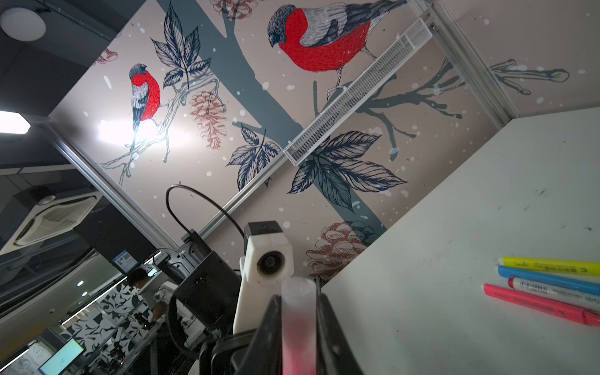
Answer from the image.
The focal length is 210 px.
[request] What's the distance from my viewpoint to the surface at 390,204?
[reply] ~68.1 cm
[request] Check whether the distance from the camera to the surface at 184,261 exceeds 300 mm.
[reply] yes
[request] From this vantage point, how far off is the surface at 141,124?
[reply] ~65.7 cm
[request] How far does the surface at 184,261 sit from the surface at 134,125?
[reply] ~49.8 cm
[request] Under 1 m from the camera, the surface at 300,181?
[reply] yes
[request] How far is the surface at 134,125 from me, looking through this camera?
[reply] ~65.7 cm
